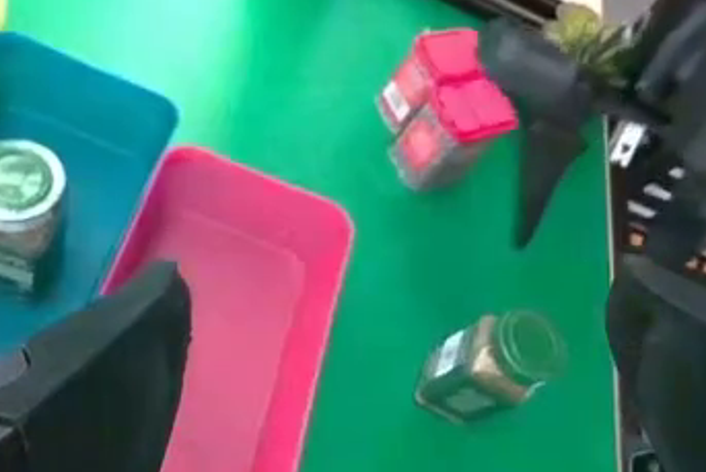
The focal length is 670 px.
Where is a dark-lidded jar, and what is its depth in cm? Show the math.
Pixel: (501, 357)
Endpoints: (466, 329), (511, 407)
Size in pixels = √((511 - 466)² + (407 - 329)²) = 90 px
Physical size ≈ 5.2 cm
Distance from the camera = focal length × physical size / size in pixels = 670 × 5.2 / 90 = 38.7 cm
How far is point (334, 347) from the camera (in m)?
0.453
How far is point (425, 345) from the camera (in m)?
0.480
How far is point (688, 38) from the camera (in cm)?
27.2
